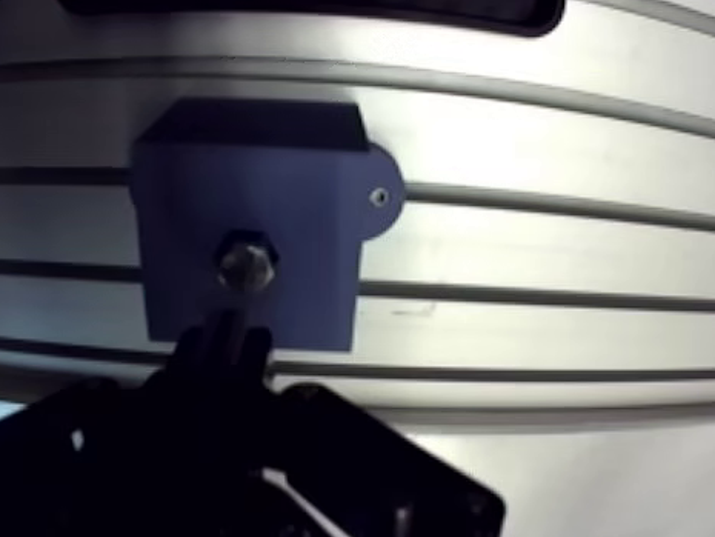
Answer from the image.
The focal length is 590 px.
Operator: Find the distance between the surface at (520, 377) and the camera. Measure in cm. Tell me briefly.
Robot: The camera is separated from the surface at (520, 377) by 31 cm.
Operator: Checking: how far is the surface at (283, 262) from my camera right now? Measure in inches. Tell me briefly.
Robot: Along the camera's viewing axis, the surface at (283, 262) is 7 in out.
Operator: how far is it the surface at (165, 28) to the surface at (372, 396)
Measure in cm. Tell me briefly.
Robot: The distance from the surface at (165, 28) to the surface at (372, 396) is 21 cm.
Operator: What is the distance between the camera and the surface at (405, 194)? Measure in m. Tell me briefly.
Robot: From the viewpoint of this photo, the surface at (405, 194) is 0.25 m away.
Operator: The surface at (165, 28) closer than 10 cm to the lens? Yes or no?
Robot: No
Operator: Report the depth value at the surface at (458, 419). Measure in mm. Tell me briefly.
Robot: In camera coordinates, the surface at (458, 419) has a depth of 317 mm.
